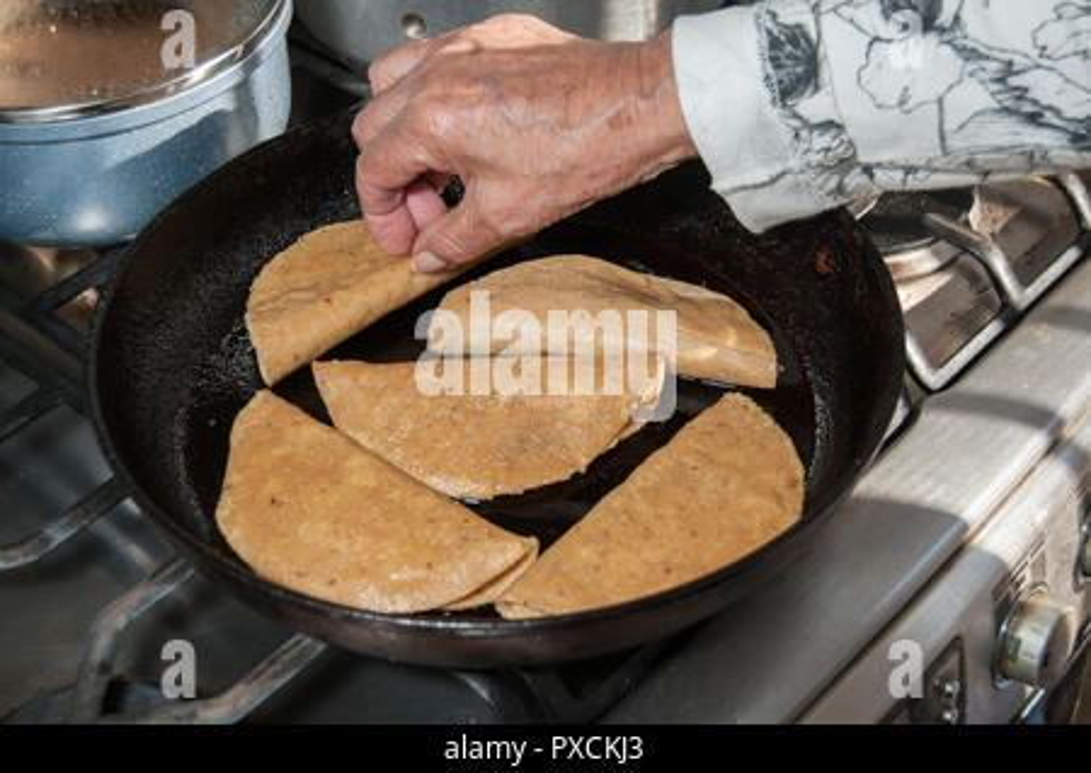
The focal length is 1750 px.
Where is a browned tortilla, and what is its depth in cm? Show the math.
Location: (612, 294)
Edge pixels: (447, 294), (772, 342)
Span in the image = sqrt((772 - 447)^2 + (342 - 294)^2) = 329 px
True span ≈ 13.9 cm
Distance = focal length * true span / span in the image = 1750 * 13.9 / 329 = 73.9 cm
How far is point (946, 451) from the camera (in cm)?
67.3
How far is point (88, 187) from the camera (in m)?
0.71
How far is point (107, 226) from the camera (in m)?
0.73
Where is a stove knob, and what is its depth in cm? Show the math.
Location: (1036, 640)
Edge pixels: (1021, 682), (1053, 599)
Span in the image = sqrt((1053 - 1021)^2 + (682 - 599)^2) = 89 px
True span ≈ 3.2 cm
Distance = focal length * true span / span in the image = 1750 * 3.2 / 89 = 62.9 cm
